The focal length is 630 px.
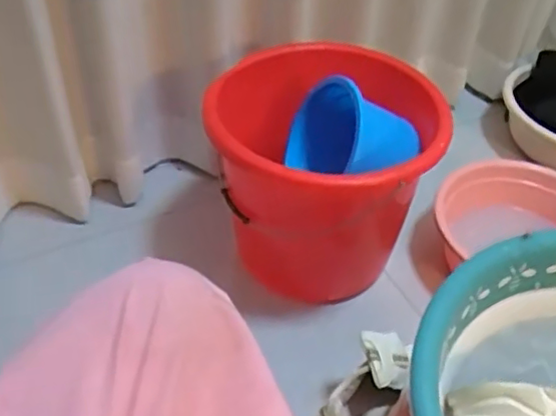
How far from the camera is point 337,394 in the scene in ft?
2.551

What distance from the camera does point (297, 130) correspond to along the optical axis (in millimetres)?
1023

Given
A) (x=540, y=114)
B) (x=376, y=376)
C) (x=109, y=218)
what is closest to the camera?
(x=376, y=376)

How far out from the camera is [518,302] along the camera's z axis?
1.975ft

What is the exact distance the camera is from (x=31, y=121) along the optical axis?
0.989 m

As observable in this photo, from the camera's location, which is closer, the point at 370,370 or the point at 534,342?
the point at 534,342

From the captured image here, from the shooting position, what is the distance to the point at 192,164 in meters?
1.176

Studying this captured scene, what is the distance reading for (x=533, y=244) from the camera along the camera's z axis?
1.893 feet

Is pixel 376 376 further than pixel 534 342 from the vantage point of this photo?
Yes

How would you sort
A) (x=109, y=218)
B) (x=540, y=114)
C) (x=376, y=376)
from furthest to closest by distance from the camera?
(x=540, y=114)
(x=109, y=218)
(x=376, y=376)

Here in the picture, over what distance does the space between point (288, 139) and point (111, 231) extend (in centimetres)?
34.7

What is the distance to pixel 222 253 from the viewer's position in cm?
98.1

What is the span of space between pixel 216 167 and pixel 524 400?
770 mm

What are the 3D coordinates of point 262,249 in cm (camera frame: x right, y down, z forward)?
(-2.2, 6.0, 91.2)

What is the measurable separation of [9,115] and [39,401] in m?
0.703

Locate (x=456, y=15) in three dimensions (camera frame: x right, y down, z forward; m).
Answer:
(0.371, -0.402, 1.293)

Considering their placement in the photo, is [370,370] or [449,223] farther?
[449,223]

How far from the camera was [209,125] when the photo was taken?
31.06 inches

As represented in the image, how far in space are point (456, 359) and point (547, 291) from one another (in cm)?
12.3

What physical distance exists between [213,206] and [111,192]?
0.185 meters

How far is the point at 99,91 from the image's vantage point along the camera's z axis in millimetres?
1020

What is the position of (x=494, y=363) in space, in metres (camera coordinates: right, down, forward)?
(0.202, 0.146, 0.579)

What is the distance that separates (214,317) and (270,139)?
2.022 ft
